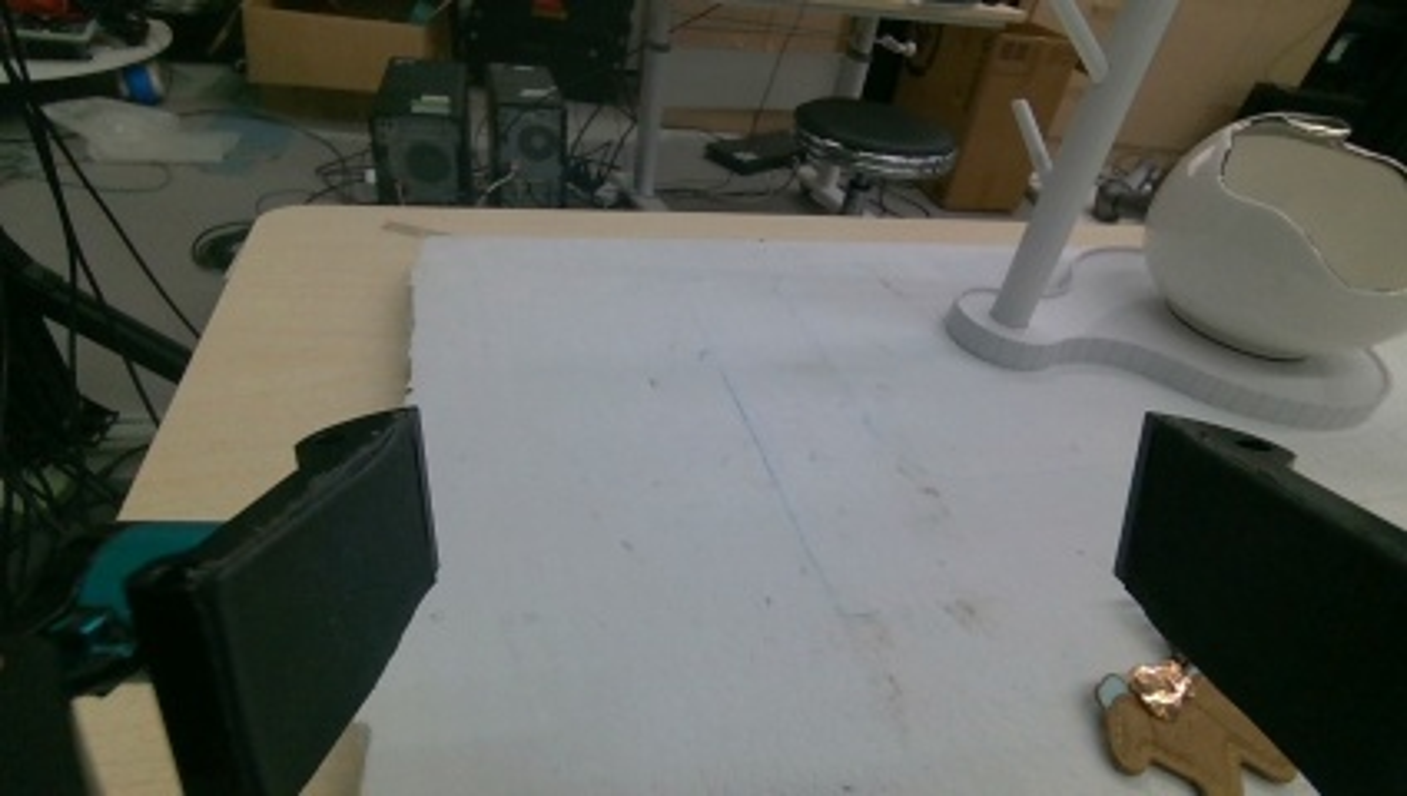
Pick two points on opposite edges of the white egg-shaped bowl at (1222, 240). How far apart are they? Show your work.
Real size ≈ 13.0 cm
Edge pixels: (1275, 117), (1275, 356)
Size in the image = 356 − 117 = 239 px
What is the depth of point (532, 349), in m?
0.308
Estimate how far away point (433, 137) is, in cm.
137.7
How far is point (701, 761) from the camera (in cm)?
18.1
